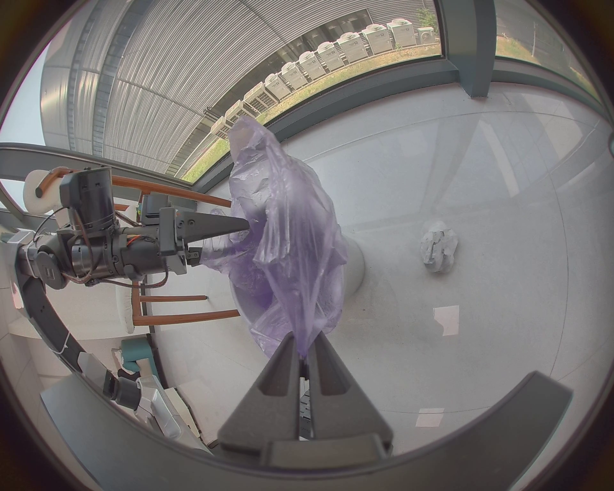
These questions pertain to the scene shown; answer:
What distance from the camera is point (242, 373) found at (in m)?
0.609

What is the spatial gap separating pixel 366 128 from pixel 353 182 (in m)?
0.177

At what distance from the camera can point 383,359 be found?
32.7 cm

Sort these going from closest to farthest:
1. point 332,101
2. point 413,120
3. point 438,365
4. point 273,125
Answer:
point 438,365 < point 413,120 < point 332,101 < point 273,125

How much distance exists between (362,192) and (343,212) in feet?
0.228

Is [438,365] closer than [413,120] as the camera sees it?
Yes

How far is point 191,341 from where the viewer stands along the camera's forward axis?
91.9 centimetres

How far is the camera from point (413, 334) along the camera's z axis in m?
0.303

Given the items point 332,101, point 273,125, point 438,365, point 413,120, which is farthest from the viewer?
point 273,125

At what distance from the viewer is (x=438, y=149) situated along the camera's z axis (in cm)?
30.2

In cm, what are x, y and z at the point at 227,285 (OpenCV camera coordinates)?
(-35.1, 17.7, 68.7)

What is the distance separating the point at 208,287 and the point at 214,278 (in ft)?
0.288

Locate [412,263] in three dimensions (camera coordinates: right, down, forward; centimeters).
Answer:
(23.2, 3.8, 32.8)

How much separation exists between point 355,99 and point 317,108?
125mm

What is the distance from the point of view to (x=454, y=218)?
0.928 ft

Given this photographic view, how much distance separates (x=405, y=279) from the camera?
33.2 centimetres

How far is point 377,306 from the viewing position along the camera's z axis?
35.7 cm

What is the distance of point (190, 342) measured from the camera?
0.930m

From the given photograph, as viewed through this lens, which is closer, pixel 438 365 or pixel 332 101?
pixel 438 365

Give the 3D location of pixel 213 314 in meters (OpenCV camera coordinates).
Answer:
(-0.307, 0.226, 0.482)

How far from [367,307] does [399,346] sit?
4.75 inches

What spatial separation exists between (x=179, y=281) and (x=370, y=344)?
4.221ft

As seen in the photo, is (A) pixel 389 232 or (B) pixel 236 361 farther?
(B) pixel 236 361
